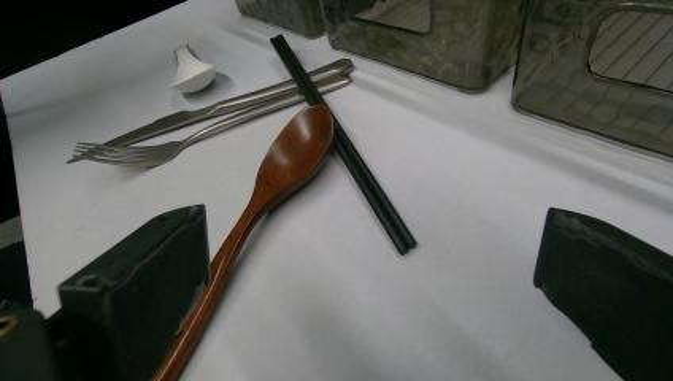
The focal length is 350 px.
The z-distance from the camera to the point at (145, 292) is 6 cm.
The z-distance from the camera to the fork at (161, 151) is 24 cm.
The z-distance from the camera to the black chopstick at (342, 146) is 20 cm.
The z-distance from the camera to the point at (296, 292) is 15 cm.
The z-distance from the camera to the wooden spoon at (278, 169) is 19 cm.
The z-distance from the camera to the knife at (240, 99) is 26 cm.
